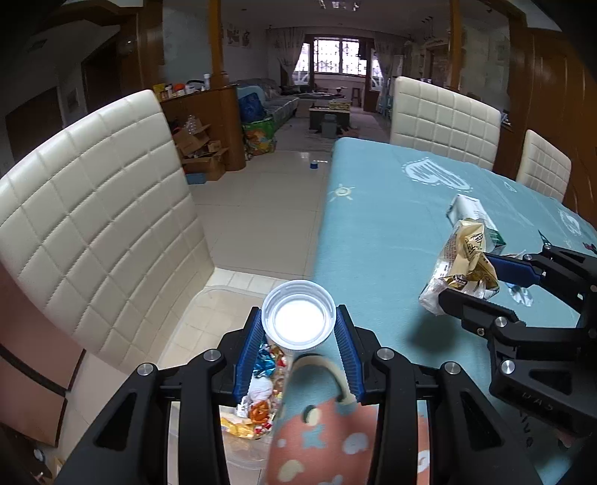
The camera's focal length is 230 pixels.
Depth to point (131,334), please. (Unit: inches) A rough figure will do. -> The distance between the lens and point (131,334) is 13 in.
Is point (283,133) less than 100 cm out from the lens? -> No.
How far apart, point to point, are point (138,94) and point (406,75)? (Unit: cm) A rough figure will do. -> Point (138,94) and point (406,75) sit about 534 cm from each other.
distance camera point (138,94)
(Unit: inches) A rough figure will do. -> In camera coordinates, point (138,94) has a depth of 11 in.
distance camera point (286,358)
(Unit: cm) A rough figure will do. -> Point (286,358) lies at roughly 40 cm from the camera.
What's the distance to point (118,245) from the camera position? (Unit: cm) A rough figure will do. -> Seen from the camera, point (118,245) lies at a depth of 30 cm.
